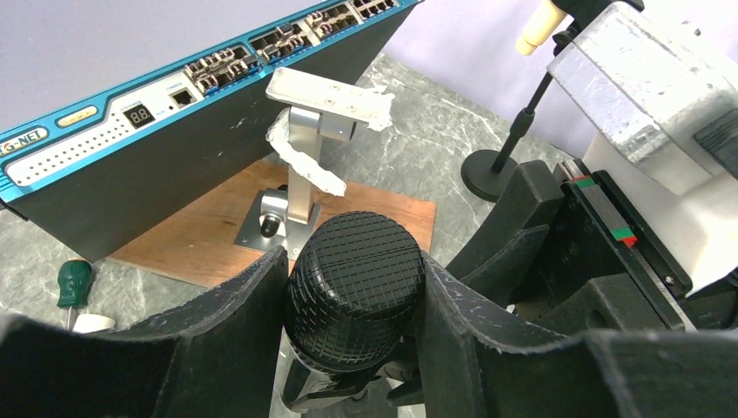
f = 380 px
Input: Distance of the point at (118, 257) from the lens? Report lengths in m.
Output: About 0.494 metres from the camera.
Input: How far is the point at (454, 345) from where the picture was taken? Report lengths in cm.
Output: I'd estimate 8.2 centimetres.
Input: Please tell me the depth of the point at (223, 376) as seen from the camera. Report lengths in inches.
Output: Approximately 3.2 inches.
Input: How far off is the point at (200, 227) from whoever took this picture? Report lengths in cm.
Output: About 53.0 centimetres from the camera.
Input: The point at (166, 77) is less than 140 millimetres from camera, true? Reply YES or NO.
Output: NO
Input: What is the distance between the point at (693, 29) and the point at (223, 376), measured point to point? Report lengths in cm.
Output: I'd say 13.4 centimetres.
